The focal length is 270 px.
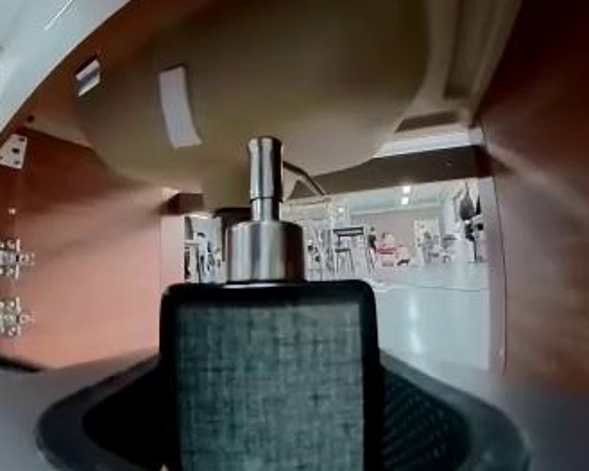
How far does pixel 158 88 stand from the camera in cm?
17.4

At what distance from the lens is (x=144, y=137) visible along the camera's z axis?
0.205m

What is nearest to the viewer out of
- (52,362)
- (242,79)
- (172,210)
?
(242,79)

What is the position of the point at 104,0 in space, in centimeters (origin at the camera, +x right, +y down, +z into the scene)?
(-9.1, -11.3, 8.6)

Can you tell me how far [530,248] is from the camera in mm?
217

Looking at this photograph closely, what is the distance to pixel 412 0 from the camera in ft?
0.454

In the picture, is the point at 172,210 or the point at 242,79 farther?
the point at 172,210

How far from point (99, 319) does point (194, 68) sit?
0.389 meters

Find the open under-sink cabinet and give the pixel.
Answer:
[564,192]

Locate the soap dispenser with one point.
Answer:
[271, 409]

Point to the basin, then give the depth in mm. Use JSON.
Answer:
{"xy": [260, 86], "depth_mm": 162}

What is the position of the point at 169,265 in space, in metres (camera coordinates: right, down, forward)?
(-0.246, 0.062, 0.502)

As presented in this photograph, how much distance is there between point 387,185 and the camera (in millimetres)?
384

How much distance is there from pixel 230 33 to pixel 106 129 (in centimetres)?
15.8

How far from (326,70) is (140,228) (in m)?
0.427

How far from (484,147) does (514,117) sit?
100 millimetres

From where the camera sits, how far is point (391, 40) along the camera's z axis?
0.511 ft

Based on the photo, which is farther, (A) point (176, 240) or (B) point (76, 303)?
(A) point (176, 240)

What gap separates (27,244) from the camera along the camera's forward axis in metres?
0.259

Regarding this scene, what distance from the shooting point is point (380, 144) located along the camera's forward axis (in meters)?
0.249
